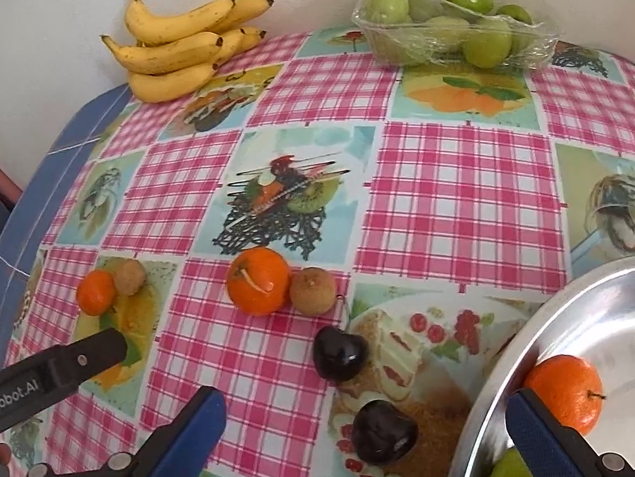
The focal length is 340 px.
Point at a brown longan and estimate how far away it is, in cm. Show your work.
Pixel: (314, 291)
Edges: (312, 267), (312, 317)
Span in the image = 317 − 267 = 50 px
Actual span ≈ 2.6 cm
Distance from the camera = focal length × actual span ÷ span in the image = 340 × 2.6 ÷ 50 = 17.7 cm
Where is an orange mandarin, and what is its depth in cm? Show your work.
Pixel: (257, 281)
Edges: (254, 316), (261, 247)
Span in the image = √((261 − 254)² + (316 − 247)²) = 69 px
Actual span ≈ 3.6 cm
Distance from the camera = focal length × actual span ÷ span in the image = 340 × 3.6 ÷ 69 = 17.7 cm
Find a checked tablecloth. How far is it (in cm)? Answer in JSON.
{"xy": [468, 198], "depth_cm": 19.8}
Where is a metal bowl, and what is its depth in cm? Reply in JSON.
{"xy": [479, 430], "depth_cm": 12.0}
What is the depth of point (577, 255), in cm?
17.3
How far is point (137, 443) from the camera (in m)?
0.172
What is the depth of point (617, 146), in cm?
19.4
